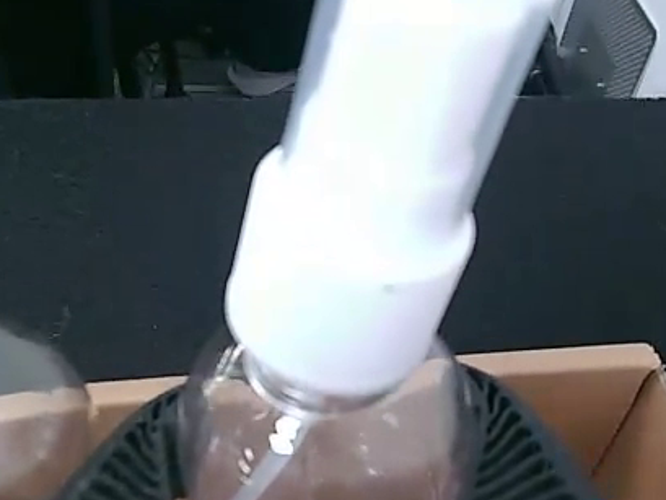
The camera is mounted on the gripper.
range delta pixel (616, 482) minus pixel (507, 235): -6.3 centimetres
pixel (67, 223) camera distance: 22.5 centimetres
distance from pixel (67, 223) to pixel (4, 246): 1.8 centimetres
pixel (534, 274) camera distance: 21.7 centimetres
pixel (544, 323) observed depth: 20.6 centimetres
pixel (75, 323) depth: 20.5 centimetres
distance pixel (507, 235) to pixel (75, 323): 12.8 centimetres
